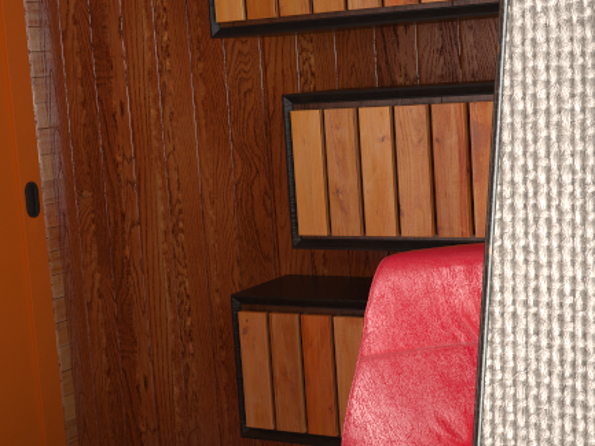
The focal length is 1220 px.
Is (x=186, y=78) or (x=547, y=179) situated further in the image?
(x=186, y=78)

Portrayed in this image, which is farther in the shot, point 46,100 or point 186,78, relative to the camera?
point 46,100

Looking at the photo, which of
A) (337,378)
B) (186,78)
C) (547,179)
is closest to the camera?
(547,179)

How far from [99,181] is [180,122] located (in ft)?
1.20

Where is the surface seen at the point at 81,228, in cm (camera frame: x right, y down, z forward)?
(-68, 2, 381)

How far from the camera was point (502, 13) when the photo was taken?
0.99ft

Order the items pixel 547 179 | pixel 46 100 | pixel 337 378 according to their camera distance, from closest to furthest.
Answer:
pixel 547 179 < pixel 337 378 < pixel 46 100

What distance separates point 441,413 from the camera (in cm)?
196

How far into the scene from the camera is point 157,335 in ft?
12.2

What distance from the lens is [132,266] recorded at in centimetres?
373

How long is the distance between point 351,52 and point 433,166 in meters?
0.53

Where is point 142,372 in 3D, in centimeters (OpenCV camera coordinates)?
(-48, 47, 377)

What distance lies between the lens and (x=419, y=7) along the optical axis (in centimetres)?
282

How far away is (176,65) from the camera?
354 centimetres

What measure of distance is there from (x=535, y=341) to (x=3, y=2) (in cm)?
354

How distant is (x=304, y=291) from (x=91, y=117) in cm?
99

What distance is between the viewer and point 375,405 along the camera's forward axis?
1934 mm

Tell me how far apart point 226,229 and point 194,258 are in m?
0.15

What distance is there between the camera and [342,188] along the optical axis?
2962 mm

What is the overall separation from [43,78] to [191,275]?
792 mm

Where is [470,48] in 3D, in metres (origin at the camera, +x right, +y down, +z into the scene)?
(0.44, -0.44, 3.08)

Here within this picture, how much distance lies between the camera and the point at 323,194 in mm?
2990

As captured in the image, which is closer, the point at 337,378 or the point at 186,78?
the point at 337,378
